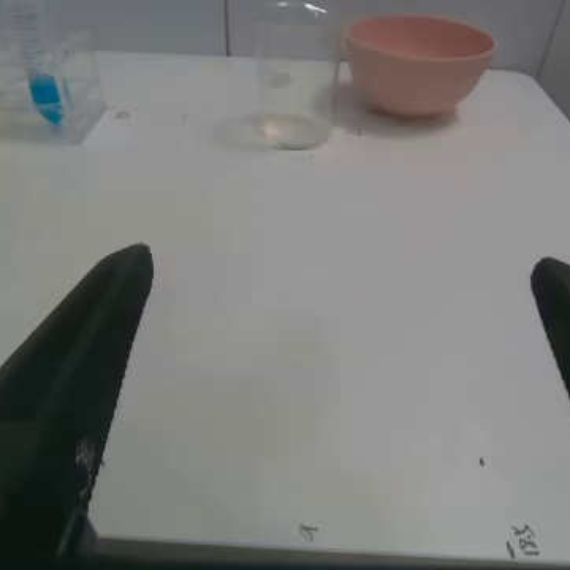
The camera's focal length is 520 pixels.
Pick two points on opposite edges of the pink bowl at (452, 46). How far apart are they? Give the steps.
Real size ≈ 12.6 cm
Edge pixels: (350, 66), (486, 66)
Apparent size = 486 - 350 = 136 px
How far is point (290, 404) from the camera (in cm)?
26.0
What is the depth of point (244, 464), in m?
0.23
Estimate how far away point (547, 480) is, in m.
0.23
